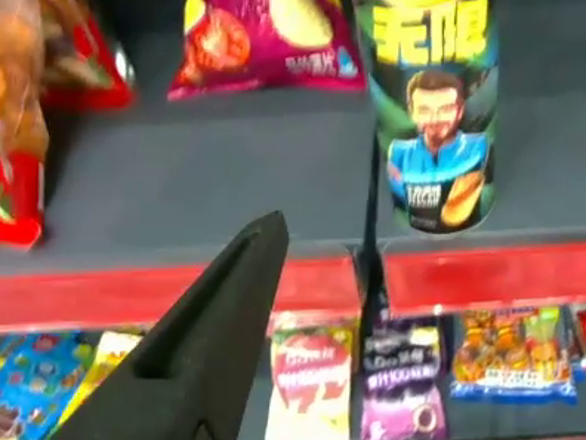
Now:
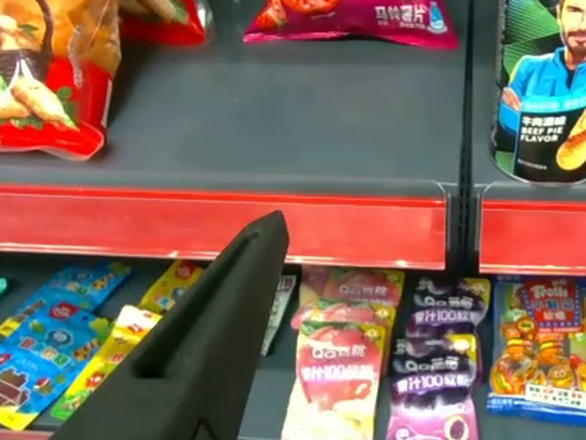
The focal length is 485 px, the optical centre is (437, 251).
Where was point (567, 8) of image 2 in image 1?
[417, 107]
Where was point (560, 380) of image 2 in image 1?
[516, 363]
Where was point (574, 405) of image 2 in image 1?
[530, 385]
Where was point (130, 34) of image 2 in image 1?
[58, 104]
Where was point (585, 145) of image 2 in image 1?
[465, 204]
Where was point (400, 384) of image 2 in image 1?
[370, 381]
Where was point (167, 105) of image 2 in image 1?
[100, 179]
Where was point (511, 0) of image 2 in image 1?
[373, 98]
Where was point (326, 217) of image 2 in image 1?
hidden
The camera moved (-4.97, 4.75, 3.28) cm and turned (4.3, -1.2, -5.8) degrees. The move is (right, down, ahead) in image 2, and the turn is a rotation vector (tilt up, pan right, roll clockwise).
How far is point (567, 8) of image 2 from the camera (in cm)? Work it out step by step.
In image 1: (417, 107)
Lens distortion: small
Corrected for the turn = (417, 107) rotated by (-4.3, 1.2, 5.8) degrees = (440, 145)
Parallax in y = 145 - 8 = 137 px
Pixels from centre = 145 - 251 = -106 px
Depth = (focal length * move down - pixels from centre * move ahead) / parallax = (485 * 4.75 - (-106) * 3.28) / 137 = (2303.75 - (-347.68)) / 137 = 2651.43 / 137 = 19.4 cm
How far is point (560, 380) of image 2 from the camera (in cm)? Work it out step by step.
In image 1: (516, 363)
Lens distortion: small
Corrected for the turn = (516, 363) rotated by (-4.3, 1.2, 5.8) degrees = (514, 411)
Parallax in x = 514 - 560 = -46 px
Pixels from centre = 514 - 437 = 77 px
Depth = (focal length * move right - pixels from centre * move ahead) / parallax = (485 * (-4.97) - 77 * 3.28) / (-46) = (-2410.45 - 252.56) / (-46) = -2663.01 / (-46) = 57.9 cm
